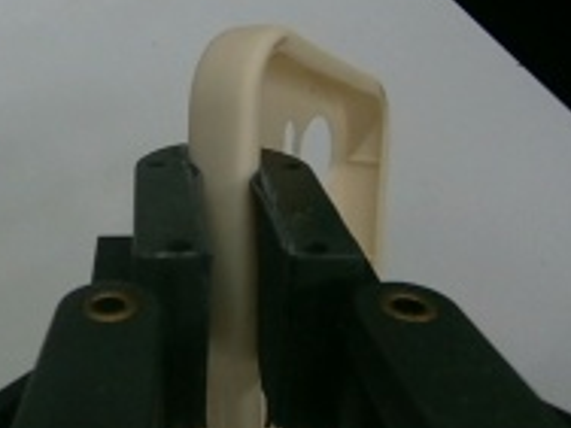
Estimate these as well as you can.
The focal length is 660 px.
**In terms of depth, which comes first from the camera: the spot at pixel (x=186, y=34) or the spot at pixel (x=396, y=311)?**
The spot at pixel (x=396, y=311)

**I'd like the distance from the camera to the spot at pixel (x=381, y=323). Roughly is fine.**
72 mm

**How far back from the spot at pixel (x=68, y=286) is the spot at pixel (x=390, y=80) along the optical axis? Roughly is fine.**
157 mm

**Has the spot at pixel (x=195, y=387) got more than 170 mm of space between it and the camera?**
No

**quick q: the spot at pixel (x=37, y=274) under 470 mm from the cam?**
Yes

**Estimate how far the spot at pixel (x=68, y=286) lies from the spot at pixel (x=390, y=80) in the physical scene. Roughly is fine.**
234 mm

